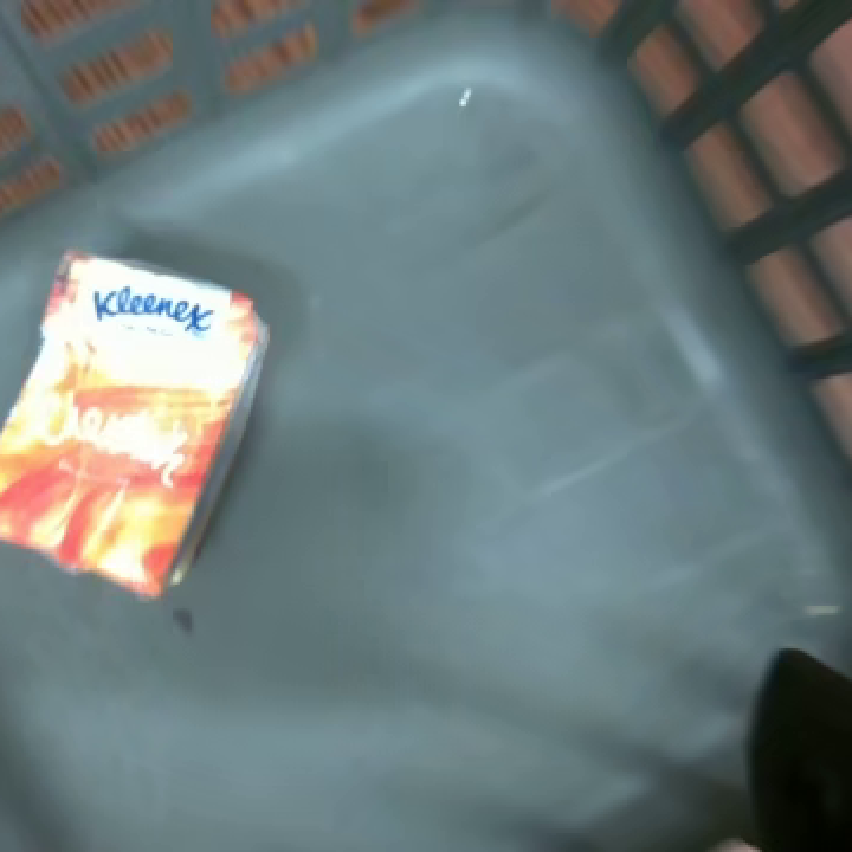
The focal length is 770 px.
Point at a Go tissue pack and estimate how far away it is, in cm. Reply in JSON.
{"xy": [117, 446], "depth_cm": 18.2}
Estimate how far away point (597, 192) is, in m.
0.22
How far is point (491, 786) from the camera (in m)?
0.21
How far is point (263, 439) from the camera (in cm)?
21.5
